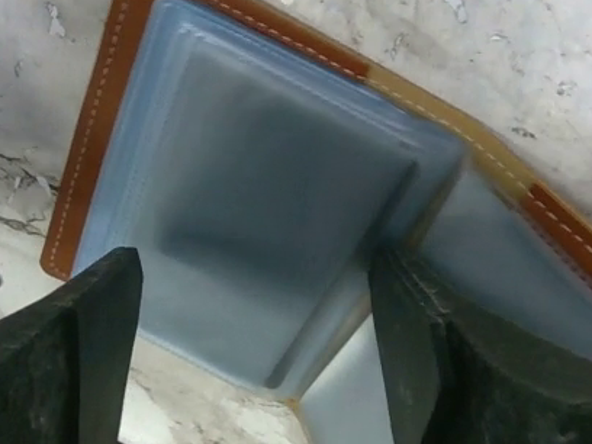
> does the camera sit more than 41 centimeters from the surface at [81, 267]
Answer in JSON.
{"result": false}
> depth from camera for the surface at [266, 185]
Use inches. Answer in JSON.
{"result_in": 5.7}
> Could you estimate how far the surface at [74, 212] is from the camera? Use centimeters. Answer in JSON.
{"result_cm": 17.6}
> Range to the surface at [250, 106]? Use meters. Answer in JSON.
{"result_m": 0.137}
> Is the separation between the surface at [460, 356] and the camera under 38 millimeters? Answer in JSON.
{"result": false}
